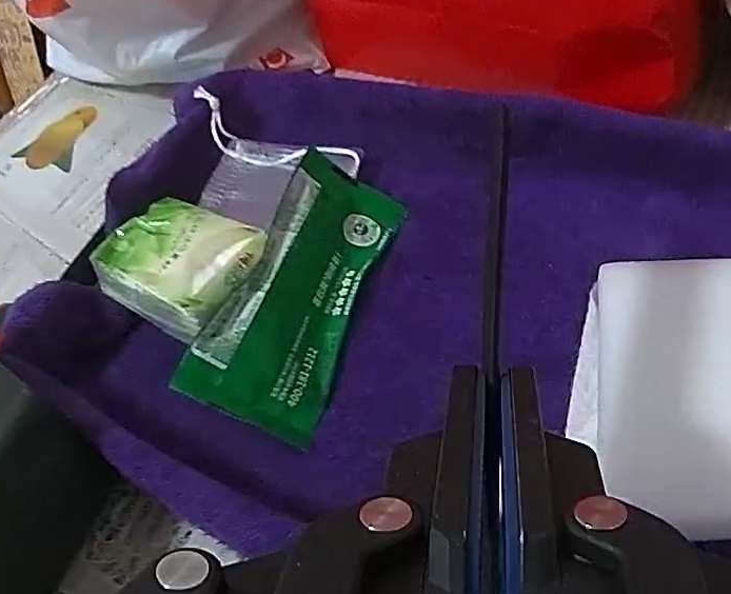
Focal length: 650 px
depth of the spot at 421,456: 10cm
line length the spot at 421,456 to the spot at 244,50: 35cm
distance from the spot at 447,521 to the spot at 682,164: 22cm
